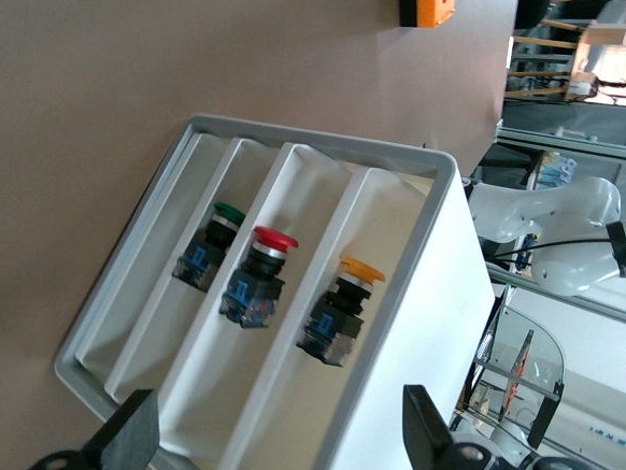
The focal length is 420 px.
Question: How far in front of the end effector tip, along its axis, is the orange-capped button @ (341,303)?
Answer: Around 14.6 centimeters.

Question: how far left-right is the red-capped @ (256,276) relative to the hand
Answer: 3.0 centimeters left.

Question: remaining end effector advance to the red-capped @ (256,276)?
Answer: Around 16.1 centimeters.

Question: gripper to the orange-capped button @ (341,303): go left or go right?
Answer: Right.

